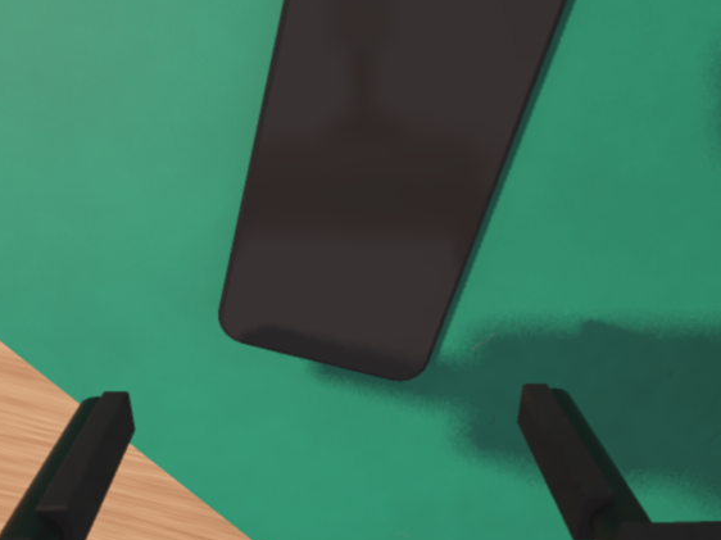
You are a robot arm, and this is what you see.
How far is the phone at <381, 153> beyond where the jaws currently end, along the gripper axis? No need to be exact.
5 cm
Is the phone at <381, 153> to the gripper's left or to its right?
right
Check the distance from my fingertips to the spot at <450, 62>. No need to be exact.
10 cm
